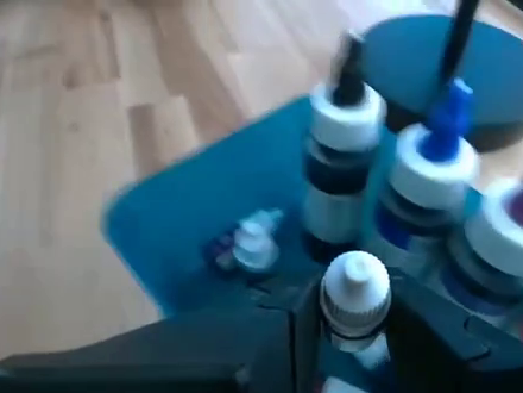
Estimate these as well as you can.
Suppose a person claims the blue-tipped bottle at pixel [418, 210] is farther from the lens than the white cap at pixel [354, 291]. Is that person right or wrong?
=> right
Which way should I slide the picture under the crop box to centre the white cap at pixel [354, 291], left or right?
=> left
Which way does the blue-tipped bottle at pixel [418, 210] travel if it's shoved inward, toward the photo's middle, left or right?
=> left
